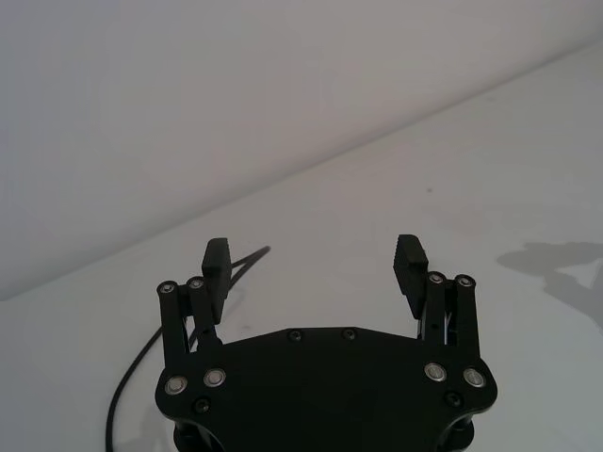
Operator: Using depth, how far is the point at column 66, row 77 from the point at column 218, row 401? Round it. Tell me briefly.
Robot: Roughly 40 cm in a straight line.
Operator: Which object, the point at column 218, row 401 or the point at column 66, row 77, has more distance to the camera? Tell me briefly.
Robot: Probably the point at column 66, row 77.
Operator: depth from camera for the point at column 171, row 155
Round it. Tell me briefly.
Robot: About 45 cm.
Operator: how much behind the point at column 519, row 290 is the point at column 33, row 251
Round it. Answer in a sentence.
Robot: I'd say 13 cm.
Operator: Let me know the depth of the point at column 346, row 338. Round it. Tell me briefly.
Robot: 11 cm, roughly.
Operator: Estimate how far from the lens the point at column 435, row 27 is. Round it. Tell me briefly.
Robot: Approximately 50 cm.
